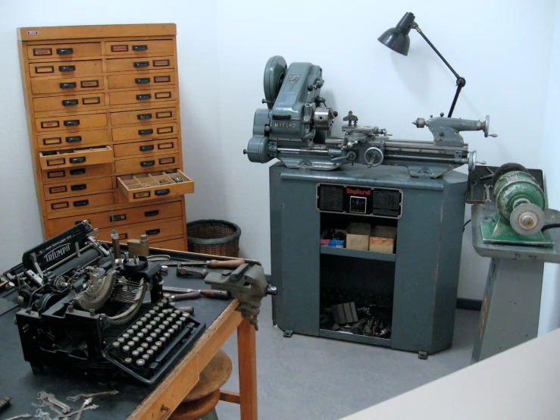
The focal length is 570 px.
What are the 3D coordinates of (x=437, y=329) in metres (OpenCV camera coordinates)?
(0.81, 0.61, 2.94)

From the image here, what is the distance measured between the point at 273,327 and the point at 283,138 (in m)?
1.09

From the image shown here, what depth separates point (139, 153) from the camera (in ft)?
10.7

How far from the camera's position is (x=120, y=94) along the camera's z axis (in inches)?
123

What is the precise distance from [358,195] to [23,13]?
2092 mm

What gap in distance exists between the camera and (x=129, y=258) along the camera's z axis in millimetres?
1790

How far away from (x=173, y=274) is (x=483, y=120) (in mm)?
1963

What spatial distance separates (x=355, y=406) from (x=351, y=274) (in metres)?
0.90

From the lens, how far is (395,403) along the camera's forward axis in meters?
0.43

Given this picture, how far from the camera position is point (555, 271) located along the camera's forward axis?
2.42 metres

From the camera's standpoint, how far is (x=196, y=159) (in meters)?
3.79

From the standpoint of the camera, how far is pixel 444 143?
2.74m

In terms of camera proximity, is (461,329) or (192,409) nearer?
(192,409)

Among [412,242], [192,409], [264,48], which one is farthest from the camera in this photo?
[264,48]

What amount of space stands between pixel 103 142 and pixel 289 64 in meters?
1.15

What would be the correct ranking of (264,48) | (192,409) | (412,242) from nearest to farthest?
(192,409)
(412,242)
(264,48)

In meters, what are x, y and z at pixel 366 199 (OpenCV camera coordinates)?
(0.42, -0.05, 2.82)

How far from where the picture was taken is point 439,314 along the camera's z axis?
2.91m

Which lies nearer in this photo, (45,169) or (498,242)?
(498,242)

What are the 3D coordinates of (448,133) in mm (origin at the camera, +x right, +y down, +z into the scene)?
(803, -367, 2738)

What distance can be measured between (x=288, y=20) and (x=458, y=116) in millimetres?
1111

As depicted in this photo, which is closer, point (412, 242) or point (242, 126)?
point (412, 242)

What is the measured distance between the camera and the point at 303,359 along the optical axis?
9.79ft
